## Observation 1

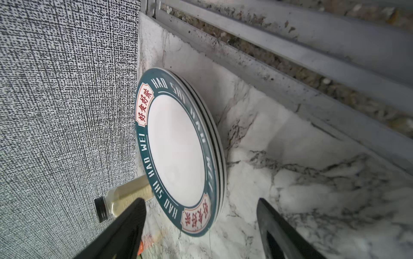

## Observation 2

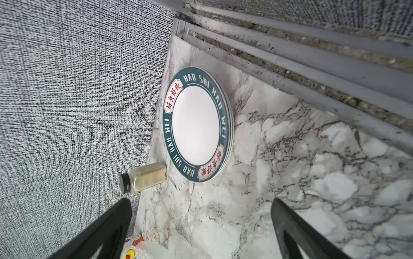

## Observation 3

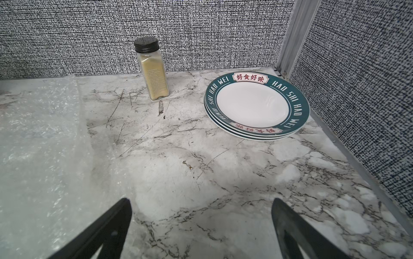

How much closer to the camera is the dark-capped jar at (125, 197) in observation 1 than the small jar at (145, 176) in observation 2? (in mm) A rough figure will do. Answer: 61 mm
